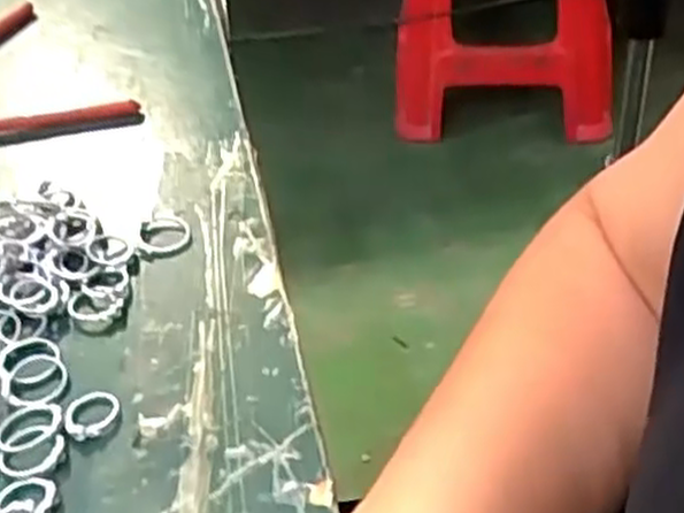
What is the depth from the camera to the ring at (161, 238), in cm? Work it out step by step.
Edges: (139, 238), (192, 238)
Physical size across the line of sight ≈ 2.4 cm
Size in the image = 192 − 139 = 53 px
Focal length ≈ 910 px
Depth = focal length × physical size / size in the image = 910 × 2.4 / 53 = 41.2 cm
